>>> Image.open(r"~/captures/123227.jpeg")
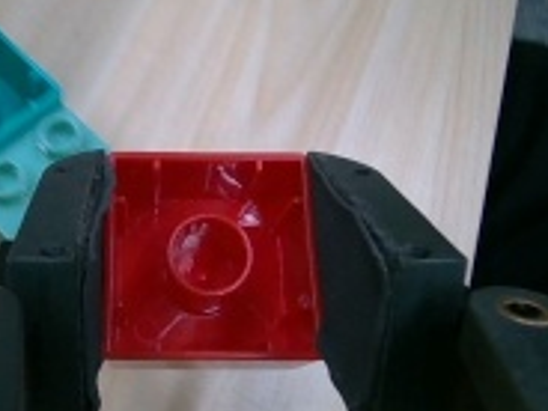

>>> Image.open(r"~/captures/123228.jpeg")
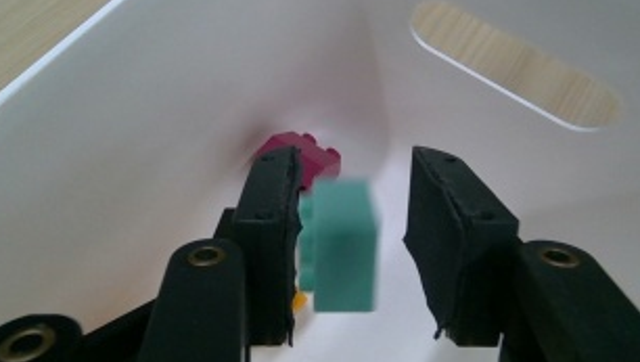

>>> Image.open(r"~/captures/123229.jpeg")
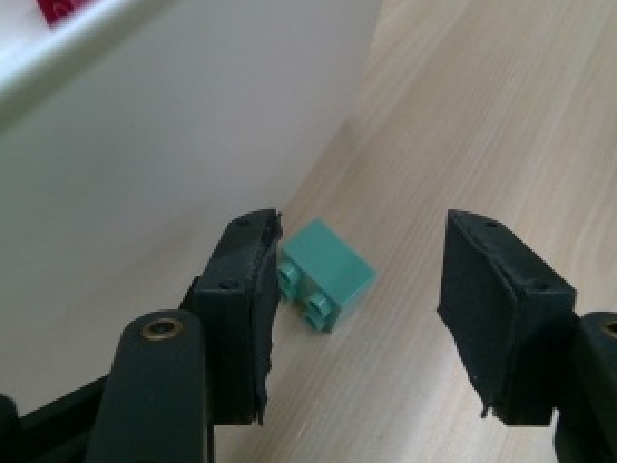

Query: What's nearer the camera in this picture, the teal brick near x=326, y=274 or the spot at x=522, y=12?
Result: the teal brick near x=326, y=274
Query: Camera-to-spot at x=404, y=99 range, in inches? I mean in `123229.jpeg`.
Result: 10.2 inches
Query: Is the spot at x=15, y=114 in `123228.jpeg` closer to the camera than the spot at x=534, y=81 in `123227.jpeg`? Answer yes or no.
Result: yes
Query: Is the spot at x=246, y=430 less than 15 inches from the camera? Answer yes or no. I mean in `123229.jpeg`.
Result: yes
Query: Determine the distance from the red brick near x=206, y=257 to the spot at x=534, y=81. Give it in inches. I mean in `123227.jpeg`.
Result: 9.9 inches
